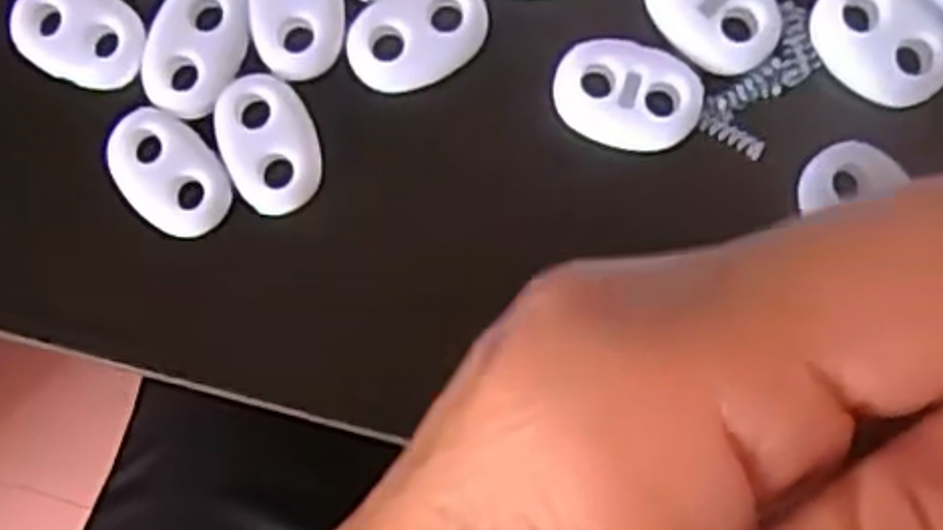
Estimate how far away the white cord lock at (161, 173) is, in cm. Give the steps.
Opposite edges: (120, 119), (215, 228)
True size ~ 2.3 cm
Apparent size = sqrt((215 - 120)**2 + (228 - 119)**2) = 145 px
Focal length ~ 1190 px
Distance = focal length * true size / apparent size = 1190 * 2.3 / 145 = 18.9 cm
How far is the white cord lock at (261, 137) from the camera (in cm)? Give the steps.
Opposite edges: (265, 74), (266, 216)
True size ~ 2.3 cm
Apparent size = sqrt((266 - 265)**2 + (216 - 74)**2) = 142 px
Distance = focal length * true size / apparent size = 1190 * 2.3 / 142 = 19.3 cm
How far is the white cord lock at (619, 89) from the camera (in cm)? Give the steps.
Opposite edges: (551, 95), (704, 95)
True size ~ 2.4 cm
Apparent size = 704 - 551 = 153 px
Distance = focal length * true size / apparent size = 1190 * 2.4 / 153 = 18.7 cm
